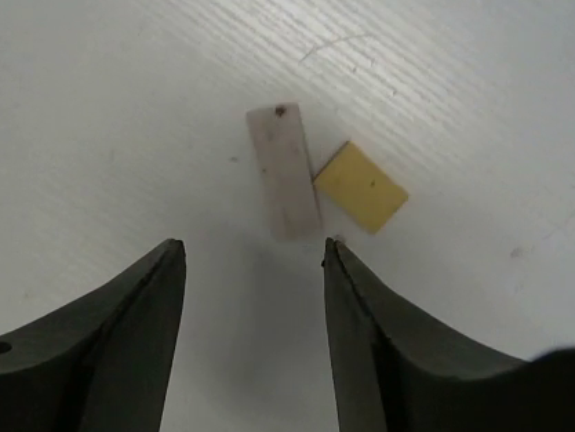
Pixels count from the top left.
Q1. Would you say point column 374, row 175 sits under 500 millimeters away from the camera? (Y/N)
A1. Y

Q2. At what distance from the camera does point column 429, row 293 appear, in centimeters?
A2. 23.2 centimeters

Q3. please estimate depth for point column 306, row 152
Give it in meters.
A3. 0.219 meters

